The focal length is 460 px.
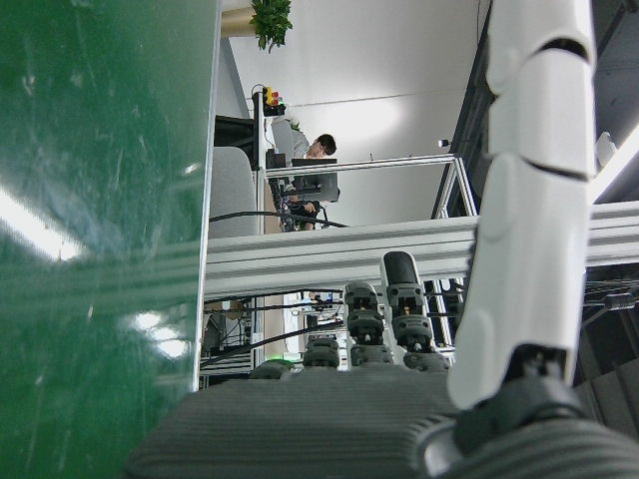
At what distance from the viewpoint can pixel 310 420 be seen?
84 millimetres

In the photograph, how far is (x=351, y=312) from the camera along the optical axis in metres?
0.225

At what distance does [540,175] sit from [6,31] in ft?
0.512

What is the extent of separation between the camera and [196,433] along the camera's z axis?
0.083m

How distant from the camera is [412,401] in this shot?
0.283 feet

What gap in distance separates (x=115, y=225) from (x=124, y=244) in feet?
0.041

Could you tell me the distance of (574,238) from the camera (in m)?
0.066

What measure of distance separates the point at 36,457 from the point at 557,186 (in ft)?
0.514

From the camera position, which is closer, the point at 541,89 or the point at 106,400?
the point at 541,89

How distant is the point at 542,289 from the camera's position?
0.214 ft

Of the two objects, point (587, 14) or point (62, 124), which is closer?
point (587, 14)

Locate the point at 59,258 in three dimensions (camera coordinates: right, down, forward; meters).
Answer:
(-0.090, 0.006, 0.159)

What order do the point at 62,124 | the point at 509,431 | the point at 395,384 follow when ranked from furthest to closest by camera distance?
the point at 62,124 → the point at 395,384 → the point at 509,431

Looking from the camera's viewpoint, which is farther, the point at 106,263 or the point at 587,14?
the point at 106,263

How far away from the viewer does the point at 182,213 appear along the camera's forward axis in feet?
1.027

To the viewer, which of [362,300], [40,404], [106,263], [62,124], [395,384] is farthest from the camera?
[362,300]

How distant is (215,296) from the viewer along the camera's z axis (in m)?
0.510

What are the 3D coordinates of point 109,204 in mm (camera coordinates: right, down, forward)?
(-93, -17, 203)

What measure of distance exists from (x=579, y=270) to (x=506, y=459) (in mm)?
28

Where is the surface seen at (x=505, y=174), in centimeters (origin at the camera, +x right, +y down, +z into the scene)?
(2.8, -1.1, 7.1)

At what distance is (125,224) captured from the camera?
0.219 m

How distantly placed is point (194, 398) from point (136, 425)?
14.7cm

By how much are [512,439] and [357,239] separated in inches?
17.75
